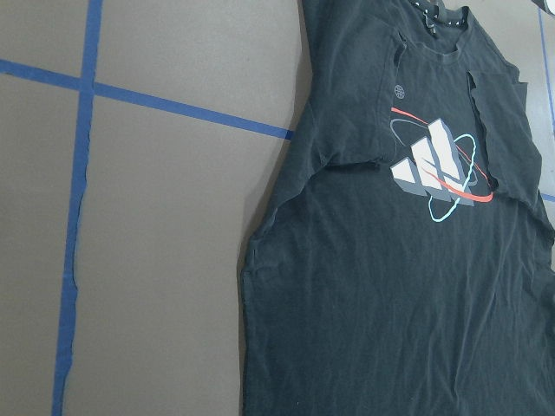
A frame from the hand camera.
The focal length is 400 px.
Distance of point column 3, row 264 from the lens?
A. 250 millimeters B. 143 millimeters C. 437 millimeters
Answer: A
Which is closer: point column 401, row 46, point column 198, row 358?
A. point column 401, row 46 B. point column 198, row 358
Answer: B
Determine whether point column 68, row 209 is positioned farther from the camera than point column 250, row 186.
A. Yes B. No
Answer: B
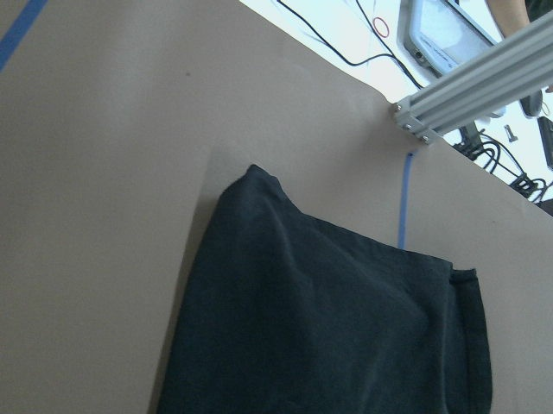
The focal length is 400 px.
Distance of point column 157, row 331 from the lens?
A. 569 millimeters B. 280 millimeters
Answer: B
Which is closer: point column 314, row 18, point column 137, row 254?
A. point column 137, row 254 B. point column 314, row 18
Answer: A
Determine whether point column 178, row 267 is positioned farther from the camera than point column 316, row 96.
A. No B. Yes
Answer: A
